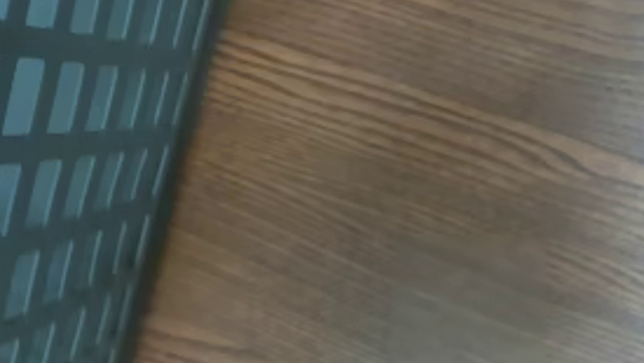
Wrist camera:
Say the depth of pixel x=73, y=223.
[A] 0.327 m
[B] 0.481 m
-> A
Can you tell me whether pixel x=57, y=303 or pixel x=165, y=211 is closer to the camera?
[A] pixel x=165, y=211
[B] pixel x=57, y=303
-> B
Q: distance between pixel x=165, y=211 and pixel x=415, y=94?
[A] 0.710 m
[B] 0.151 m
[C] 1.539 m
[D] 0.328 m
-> B
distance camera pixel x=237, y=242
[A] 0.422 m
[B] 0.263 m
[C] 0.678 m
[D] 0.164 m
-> A
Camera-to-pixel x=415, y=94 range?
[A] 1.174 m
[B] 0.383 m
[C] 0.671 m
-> B
